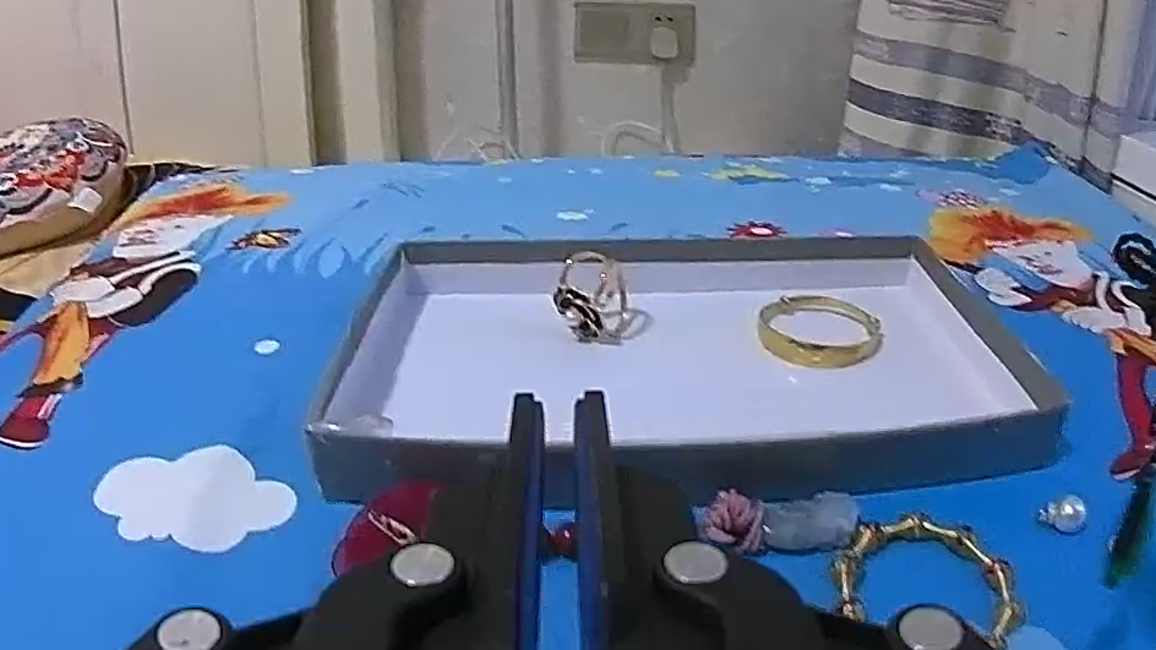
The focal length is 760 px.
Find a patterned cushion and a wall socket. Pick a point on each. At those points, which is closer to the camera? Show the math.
Patterned cushion: at (27, 186), depth ≈ 69.2 cm
Wall socket: at (612, 32), depth ≈ 107.3 cm
Comparison: 69.2 < 107.3
Closer: patterned cushion
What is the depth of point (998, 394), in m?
0.297
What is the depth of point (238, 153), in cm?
108.8
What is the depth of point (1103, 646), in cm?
16.9
